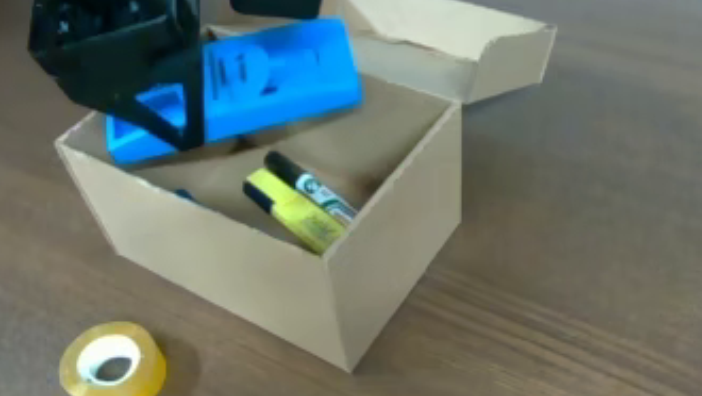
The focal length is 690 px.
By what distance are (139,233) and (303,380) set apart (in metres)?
0.139

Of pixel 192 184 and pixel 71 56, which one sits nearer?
pixel 71 56

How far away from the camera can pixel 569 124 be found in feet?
1.709

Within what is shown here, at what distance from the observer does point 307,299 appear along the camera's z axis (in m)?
0.364

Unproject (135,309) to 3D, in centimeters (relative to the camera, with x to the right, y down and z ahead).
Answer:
(-13.7, 7.2, 44.2)

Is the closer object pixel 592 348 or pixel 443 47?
pixel 592 348

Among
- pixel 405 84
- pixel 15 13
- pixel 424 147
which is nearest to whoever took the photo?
pixel 424 147

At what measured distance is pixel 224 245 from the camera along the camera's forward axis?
382mm

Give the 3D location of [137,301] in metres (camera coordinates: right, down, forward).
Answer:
(-0.137, 0.067, 0.448)

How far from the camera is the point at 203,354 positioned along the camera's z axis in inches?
16.23

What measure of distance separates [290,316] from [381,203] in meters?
0.091

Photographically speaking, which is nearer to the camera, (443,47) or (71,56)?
(71,56)

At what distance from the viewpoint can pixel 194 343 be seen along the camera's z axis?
16.46 inches

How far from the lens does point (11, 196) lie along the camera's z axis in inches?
20.99

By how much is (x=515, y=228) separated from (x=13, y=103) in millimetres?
448

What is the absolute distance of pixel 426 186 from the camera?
15.55 inches

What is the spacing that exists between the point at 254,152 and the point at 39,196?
0.539ft

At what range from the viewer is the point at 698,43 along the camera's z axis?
22.62 inches

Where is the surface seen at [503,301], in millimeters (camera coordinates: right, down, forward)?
(93, 63, 414)

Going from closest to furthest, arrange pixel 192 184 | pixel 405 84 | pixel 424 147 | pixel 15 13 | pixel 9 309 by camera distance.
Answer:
pixel 424 147, pixel 405 84, pixel 9 309, pixel 192 184, pixel 15 13

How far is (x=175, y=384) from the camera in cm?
40.0

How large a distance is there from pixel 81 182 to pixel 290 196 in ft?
0.436

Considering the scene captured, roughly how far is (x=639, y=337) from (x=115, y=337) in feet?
1.000
